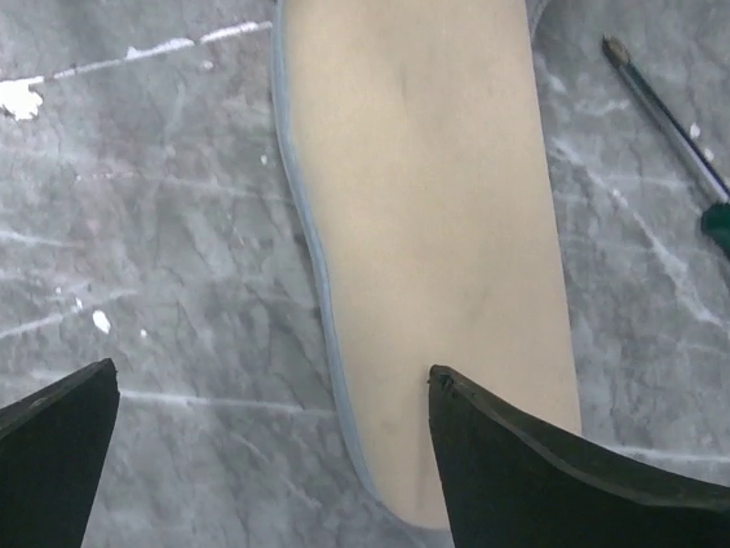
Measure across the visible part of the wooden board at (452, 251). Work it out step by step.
True size ≈ 6.6 cm
Opposite edges: (325, 269), (555, 237)
Size in pixels = √((555 - 325)² + (269 - 237)²) = 232 px
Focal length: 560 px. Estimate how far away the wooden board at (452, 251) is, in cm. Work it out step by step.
Distance = focal length × true size / size in pixels = 560 × 6.6 / 232 = 15.9 cm
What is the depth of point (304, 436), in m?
0.21
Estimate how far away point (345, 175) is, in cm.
15.2
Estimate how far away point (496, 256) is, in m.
0.16
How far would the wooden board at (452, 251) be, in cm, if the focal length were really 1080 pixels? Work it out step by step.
Distance = focal length × true size / size in pixels = 1080 × 6.6 / 232 = 30.7 cm
